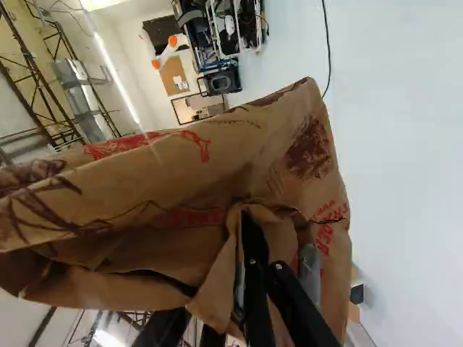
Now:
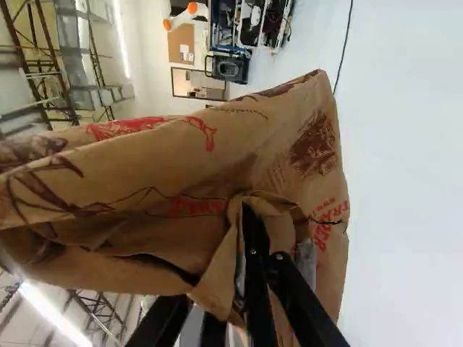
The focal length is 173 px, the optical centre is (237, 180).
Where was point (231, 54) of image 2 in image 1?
[219, 68]
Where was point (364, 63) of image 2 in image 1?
[352, 25]
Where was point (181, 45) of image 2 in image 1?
[173, 78]
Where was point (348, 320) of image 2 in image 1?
[425, 303]
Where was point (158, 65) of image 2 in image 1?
[160, 102]
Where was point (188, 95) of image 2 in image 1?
[193, 120]
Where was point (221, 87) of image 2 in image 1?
[220, 101]
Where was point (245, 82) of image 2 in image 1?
[240, 89]
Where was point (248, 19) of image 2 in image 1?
[224, 30]
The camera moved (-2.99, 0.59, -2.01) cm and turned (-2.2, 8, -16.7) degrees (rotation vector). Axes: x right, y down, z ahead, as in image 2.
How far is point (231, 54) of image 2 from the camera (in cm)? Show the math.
Match in image 1: (219, 68)
Lens distortion: small
With the camera's turn undone = (219, 68) rotated by (2.2, -8, 16.7) degrees = (229, 53)
Parallax in x = 229 − 231 = -2 px, too small to triangulate
Estimated depth ≈ 374.3 cm
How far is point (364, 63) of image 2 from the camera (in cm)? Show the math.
Match in image 1: (352, 25)
Lens distortion: too large to triangulate
Estimated depth ≈ 99.4 cm
